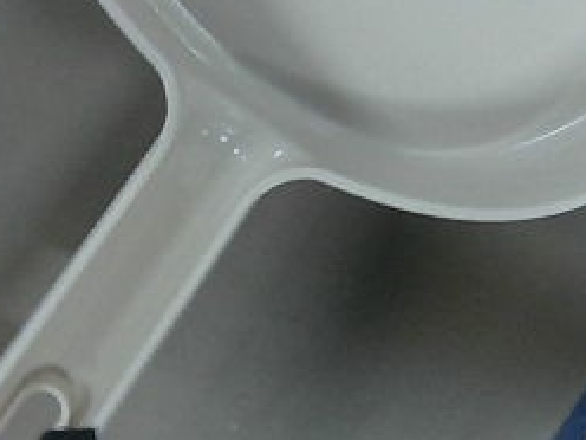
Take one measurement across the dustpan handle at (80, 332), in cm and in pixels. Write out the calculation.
Physical span ~ 3.2 cm
Opposite edges: (41, 304), (136, 374)
Span in pixels = sqrt((136 - 41)**2 + (374 - 304)**2) = 118 px
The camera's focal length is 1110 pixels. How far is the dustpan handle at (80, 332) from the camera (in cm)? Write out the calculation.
Depth = focal length * physical span / span in pixels = 1110 * 3.2 / 118 = 30.1 cm
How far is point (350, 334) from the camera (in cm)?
35.5
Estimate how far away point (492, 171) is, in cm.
34.3
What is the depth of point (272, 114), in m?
0.337
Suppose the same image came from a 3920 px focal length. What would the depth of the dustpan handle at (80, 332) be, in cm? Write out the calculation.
Depth = focal length * physical span / span in pixels = 3920 * 3.2 / 118 = 106.3 cm
